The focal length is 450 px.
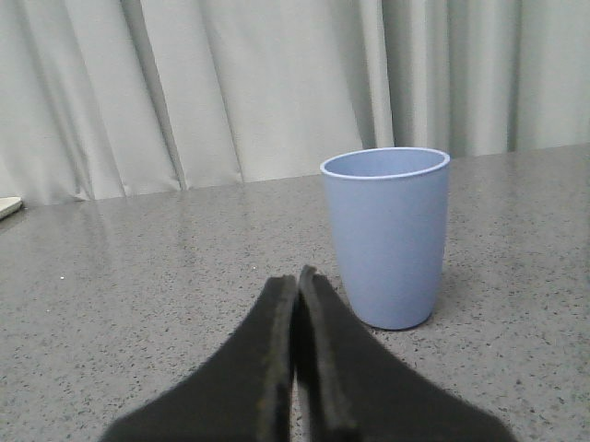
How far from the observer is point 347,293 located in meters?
0.302

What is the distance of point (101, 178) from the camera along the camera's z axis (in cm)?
68.2

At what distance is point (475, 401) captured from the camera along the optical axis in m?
0.224

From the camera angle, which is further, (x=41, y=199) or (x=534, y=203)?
(x=41, y=199)

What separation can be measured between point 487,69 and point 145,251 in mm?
526

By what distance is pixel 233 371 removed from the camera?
73 mm

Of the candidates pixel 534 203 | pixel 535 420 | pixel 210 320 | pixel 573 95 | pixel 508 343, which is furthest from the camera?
pixel 573 95

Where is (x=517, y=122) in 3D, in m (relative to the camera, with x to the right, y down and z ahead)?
(0.346, -0.121, 0.710)

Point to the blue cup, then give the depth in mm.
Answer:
[386, 236], 257 mm

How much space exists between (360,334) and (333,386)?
19 millimetres

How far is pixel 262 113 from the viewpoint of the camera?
65.5 cm

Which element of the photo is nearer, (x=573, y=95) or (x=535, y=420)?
(x=535, y=420)

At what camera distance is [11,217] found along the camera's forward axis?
2.178 feet

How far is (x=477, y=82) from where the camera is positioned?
26.23 inches

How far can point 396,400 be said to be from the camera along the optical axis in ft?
0.214

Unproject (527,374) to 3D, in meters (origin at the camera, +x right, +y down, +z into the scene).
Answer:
(0.121, 0.091, 0.238)

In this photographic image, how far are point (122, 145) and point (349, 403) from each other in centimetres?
65.3

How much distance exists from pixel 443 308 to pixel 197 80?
1.517 feet
